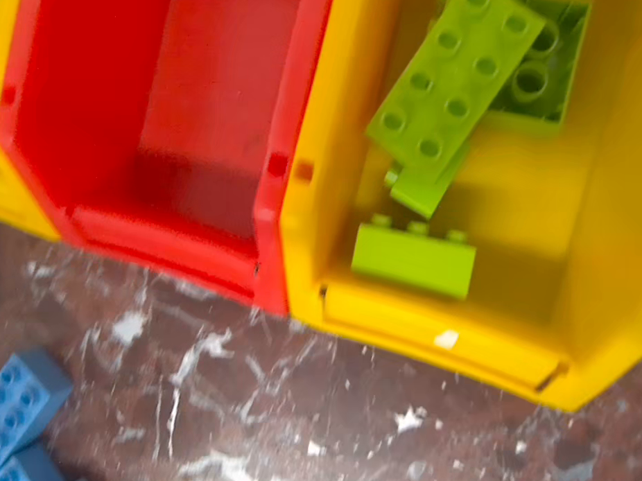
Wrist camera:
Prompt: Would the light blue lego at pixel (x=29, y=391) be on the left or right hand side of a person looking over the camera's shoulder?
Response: left

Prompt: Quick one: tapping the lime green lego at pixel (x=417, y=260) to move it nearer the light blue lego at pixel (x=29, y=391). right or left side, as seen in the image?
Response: right

